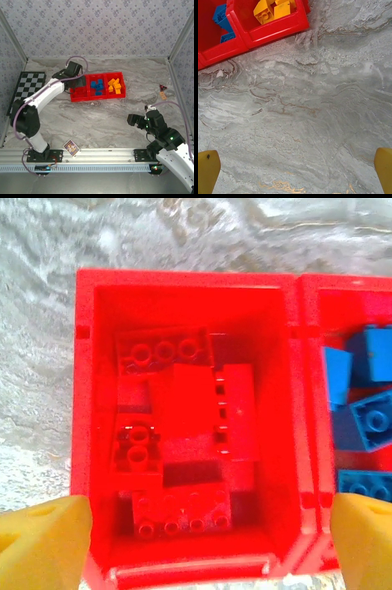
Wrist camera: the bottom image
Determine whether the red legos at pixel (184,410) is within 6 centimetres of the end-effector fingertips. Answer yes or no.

no

